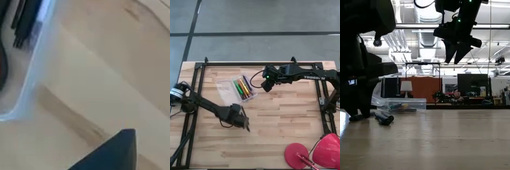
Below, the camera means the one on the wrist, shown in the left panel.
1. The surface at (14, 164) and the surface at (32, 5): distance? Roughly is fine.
5 inches
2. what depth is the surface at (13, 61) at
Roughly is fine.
11 inches
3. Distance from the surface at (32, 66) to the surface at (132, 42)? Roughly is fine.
3 inches
